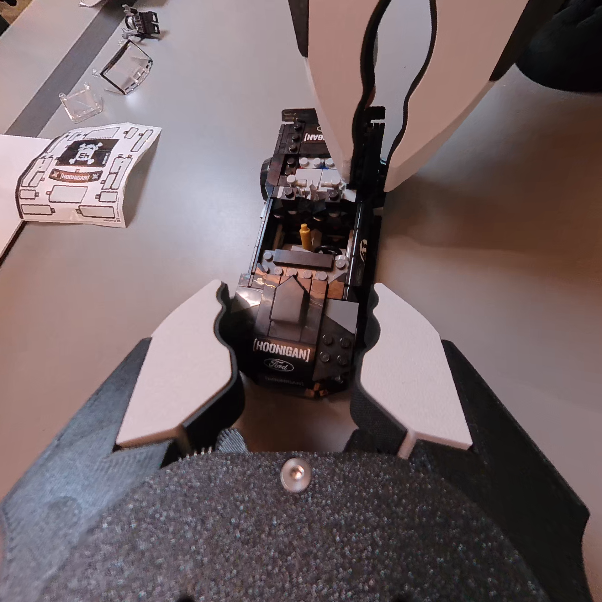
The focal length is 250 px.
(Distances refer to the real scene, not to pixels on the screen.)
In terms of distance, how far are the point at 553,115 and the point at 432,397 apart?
213mm

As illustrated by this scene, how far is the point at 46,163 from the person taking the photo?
0.22m

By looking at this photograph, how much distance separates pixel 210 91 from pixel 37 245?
0.20 meters

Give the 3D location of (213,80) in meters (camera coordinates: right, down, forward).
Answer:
(-0.080, -0.202, 0.232)

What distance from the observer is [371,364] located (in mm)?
78

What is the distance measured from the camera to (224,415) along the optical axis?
70 millimetres

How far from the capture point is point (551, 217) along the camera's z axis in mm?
144

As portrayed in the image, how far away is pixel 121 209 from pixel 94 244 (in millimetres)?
36

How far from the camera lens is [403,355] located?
0.269 ft

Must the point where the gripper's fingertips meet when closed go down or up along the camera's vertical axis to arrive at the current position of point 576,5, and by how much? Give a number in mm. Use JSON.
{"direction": "up", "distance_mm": 175}

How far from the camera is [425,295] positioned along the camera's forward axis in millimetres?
144

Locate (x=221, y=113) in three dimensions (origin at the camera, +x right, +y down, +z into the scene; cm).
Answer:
(-6.8, -16.1, 21.7)

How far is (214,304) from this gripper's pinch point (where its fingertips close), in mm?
54

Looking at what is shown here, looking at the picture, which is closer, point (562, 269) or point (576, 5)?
point (562, 269)

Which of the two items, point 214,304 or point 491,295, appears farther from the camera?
point 491,295

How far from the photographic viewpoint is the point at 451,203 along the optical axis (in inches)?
6.19

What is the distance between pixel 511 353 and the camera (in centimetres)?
12.8

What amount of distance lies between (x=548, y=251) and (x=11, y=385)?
0.35 m

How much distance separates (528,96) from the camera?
6.65 inches

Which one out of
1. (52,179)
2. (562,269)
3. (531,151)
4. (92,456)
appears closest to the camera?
(92,456)

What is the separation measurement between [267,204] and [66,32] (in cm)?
40.8

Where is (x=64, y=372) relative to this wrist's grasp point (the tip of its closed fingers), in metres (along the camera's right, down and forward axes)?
(-0.159, 0.058, 0.027)

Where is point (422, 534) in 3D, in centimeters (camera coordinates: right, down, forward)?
(2.0, 3.9, 4.2)

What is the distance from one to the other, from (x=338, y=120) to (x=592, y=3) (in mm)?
198

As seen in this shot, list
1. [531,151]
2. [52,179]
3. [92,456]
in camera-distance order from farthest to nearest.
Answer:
1. [52,179]
2. [531,151]
3. [92,456]

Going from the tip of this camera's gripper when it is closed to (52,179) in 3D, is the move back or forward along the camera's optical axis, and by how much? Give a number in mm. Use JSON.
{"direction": "forward", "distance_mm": 66}

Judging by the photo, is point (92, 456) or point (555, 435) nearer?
point (92, 456)
